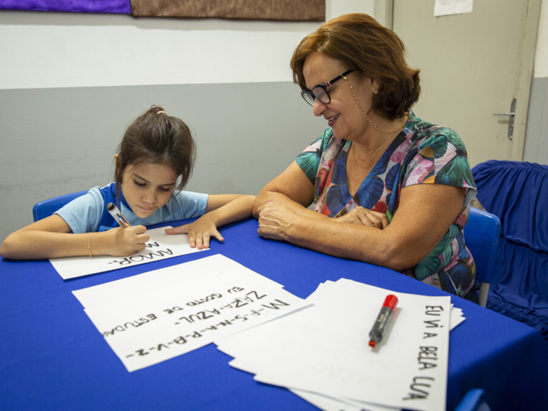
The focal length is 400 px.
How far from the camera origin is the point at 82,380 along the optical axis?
0.60 meters

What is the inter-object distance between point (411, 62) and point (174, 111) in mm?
2057

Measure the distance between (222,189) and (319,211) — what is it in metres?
1.62

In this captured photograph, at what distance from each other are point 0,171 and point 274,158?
1.81m

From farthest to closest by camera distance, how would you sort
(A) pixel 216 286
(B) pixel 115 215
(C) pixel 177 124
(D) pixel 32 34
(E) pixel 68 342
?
1. (D) pixel 32 34
2. (C) pixel 177 124
3. (B) pixel 115 215
4. (A) pixel 216 286
5. (E) pixel 68 342

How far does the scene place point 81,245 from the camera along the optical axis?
3.66ft

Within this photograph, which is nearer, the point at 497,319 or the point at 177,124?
the point at 497,319

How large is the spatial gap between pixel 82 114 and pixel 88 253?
5.03ft

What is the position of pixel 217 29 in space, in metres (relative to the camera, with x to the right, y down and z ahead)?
(-0.38, -1.19, 2.71)

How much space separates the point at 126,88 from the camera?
2464mm

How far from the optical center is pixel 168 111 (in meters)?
2.64

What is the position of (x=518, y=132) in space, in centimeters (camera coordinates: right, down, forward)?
(163, -49, 272)

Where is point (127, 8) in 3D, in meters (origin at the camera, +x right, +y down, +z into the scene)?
(-0.86, -1.16, 2.35)

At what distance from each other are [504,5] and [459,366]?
113 inches

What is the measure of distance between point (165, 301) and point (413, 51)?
3.26 metres

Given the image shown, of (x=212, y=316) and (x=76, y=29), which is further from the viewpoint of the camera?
(x=76, y=29)

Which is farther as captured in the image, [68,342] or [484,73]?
[484,73]

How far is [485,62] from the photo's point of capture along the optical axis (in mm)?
2857

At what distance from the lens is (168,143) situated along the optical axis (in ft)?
4.40

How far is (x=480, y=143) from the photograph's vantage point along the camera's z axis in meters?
2.98

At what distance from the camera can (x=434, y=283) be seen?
1.16 m

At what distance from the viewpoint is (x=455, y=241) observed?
119cm

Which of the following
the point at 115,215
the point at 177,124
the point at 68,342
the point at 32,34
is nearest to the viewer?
the point at 68,342
